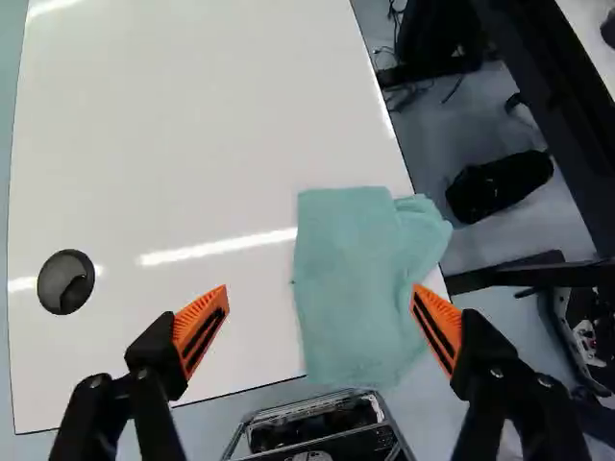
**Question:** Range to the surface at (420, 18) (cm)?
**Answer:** Approx. 102.0 cm

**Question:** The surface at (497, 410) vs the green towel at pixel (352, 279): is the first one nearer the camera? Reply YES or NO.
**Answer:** YES

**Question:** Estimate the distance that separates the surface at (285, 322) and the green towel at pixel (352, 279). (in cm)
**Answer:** Approx. 10.4 cm

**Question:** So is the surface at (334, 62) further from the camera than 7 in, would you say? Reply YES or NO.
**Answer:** YES

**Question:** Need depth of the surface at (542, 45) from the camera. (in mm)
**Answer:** Approx. 461 mm

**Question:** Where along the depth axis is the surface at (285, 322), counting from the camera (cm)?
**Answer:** Approx. 29.6 cm

